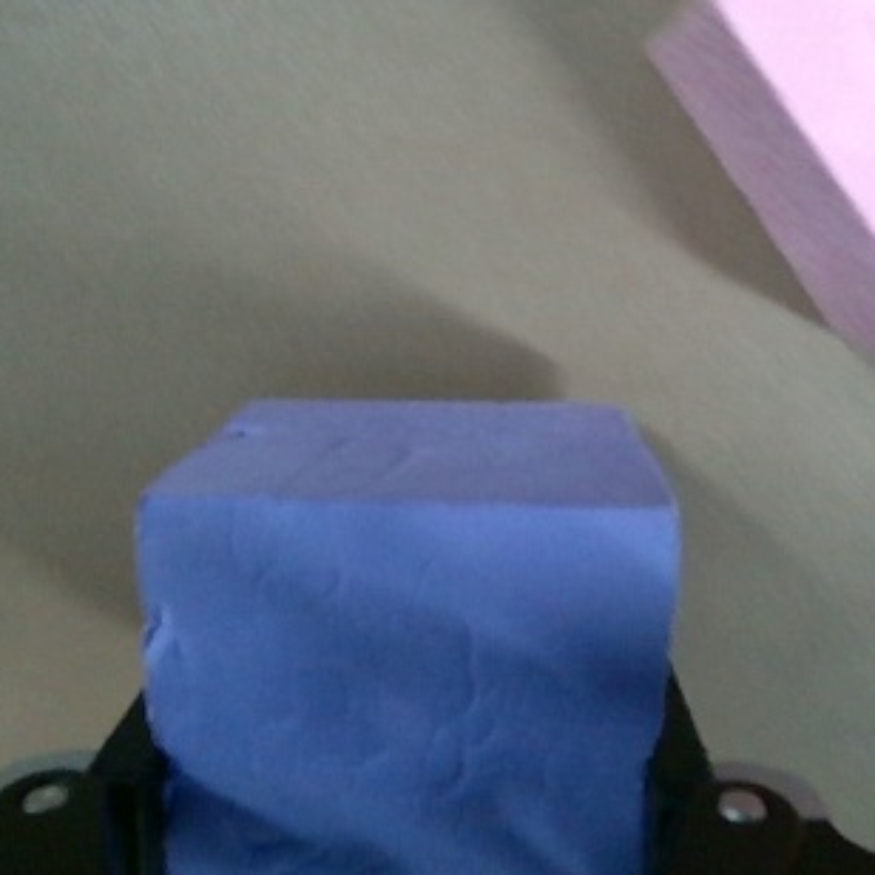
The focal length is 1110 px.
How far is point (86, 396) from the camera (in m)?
0.19
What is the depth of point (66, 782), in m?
0.12
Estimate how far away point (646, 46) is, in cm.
18.9
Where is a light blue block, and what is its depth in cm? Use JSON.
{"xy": [413, 598], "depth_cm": 11.9}
